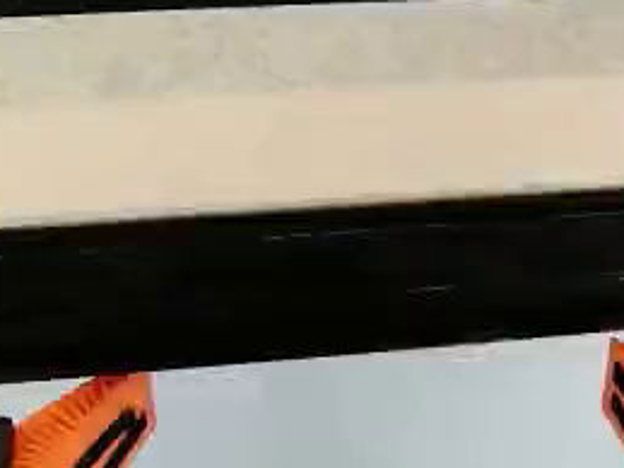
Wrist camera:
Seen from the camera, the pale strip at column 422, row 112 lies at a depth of 6 in.
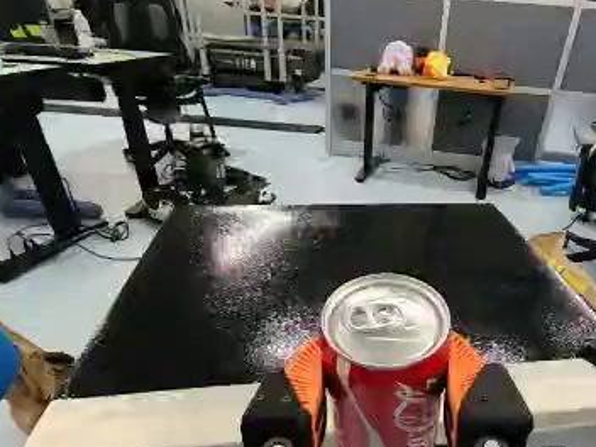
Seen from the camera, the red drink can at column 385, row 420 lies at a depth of 6 in.
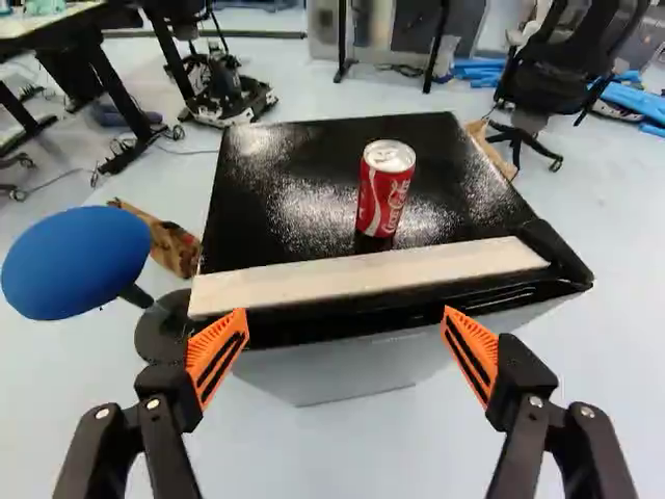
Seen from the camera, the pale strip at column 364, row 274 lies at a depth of 12 in.
